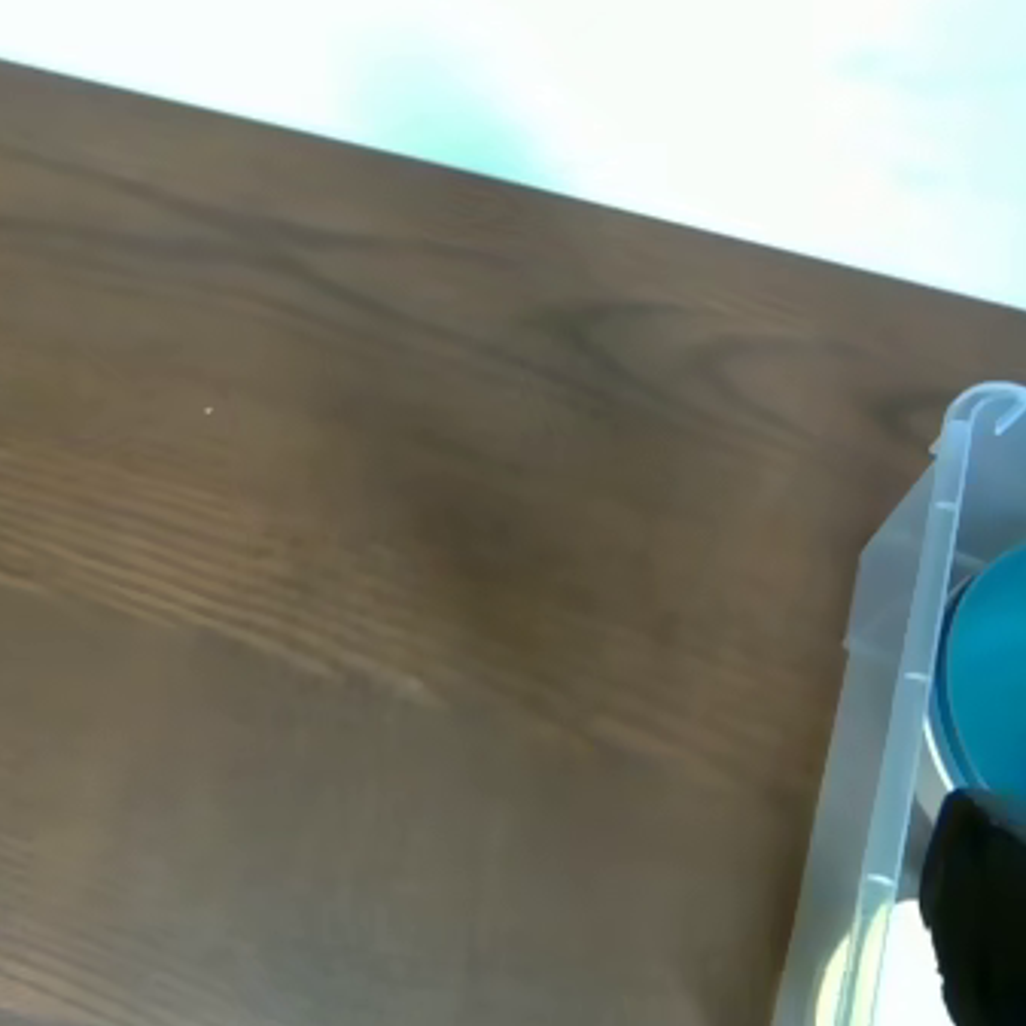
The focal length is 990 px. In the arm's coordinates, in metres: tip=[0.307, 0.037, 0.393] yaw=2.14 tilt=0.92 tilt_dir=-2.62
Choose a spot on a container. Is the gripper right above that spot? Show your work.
Container: at (896, 619)
Spot straight below the gripper: (363, 956)
Error right in the image ≈ 0.226 m
Error up in the image ≈ 0.134 m
Image right, in the arm's axes = (cos(yaw), sin(yaw)) = (cos(2.14), sin(2.14)) = (-0.539, 0.842)
Image up, in the arm's axes = (-sin(yaw), cos(yaw)) = (-0.842, -0.539)
Move = error right × image right + error up × image up = 0.226 × (-0.539, 0.842) + 0.134 × (-0.842, -0.539) = (-0.235, 0.118) m
New position = tip + move = (0.307, 0.037) + (-0.235, 0.118) = (0.072, 0.155) m
Distance to move = √((-0.235)² + 0.118²) = 0.263 m
Lined up (within 0.02 m)? 0.263 ≥ 0.02, so no
